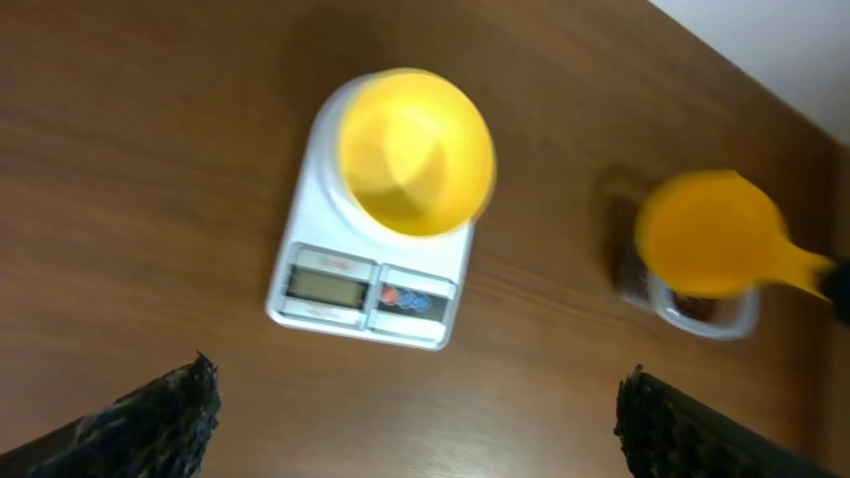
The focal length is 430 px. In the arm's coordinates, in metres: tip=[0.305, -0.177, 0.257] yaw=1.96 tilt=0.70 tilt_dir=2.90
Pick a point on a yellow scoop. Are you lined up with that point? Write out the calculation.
Yellow scoop: at (715, 247)
Spot straight below the gripper: (272, 311)
Gap right in the picture ~ 0.207 m
Gap up in the picture ~ 0.045 m
Picture right, in the arm's axes = (cos(yaw), sin(yaw)) = (cos(1.96), sin(1.96)) = (-0.379, 0.925)
Picture up, in the arm's axes = (-sin(yaw), cos(yaw)) = (-0.925, -0.379)
Move = gap right * picture right + gap up * picture up = 0.207 * (-0.379, 0.925) + 0.045 * (-0.925, -0.379) = (-0.120, 0.174) m
Goal = tip + move = (0.305, -0.177) + (-0.120, 0.174) = (0.185, -0.003) m
Distance to move = sqrt((-0.120)**2 + 0.174**2) = 0.211 m
Lined up (within 0.02 m)? 0.211 >= 0.02, so no
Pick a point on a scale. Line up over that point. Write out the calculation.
Scale: at (367, 280)
Spot straight below the gripper: (272, 311)
Gap right in the picture ~ 0.072 m
Gap up in the picture ~ 0.023 m
Picture right, in the arm's axes = (cos(yaw), sin(yaw)) = (cos(1.96), sin(1.96)) = (-0.379, 0.925)
Picture up, in the arm's axes = (-sin(yaw), cos(yaw)) = (-0.925, -0.379)
Move = gap right * picture right + gap up * picture up = 0.072 * (-0.379, 0.925) + 0.023 * (-0.925, -0.379) = (-0.049, 0.058) m
Goal = tip + move = (0.305, -0.177) + (-0.049, 0.058) = (0.256, -0.119) m
Distance to move = sqrt((-0.049)**2 + 0.058**2) = 0.076 m
Lined up to begin with (within 0.02 m)? 0.076 >= 0.02, so no
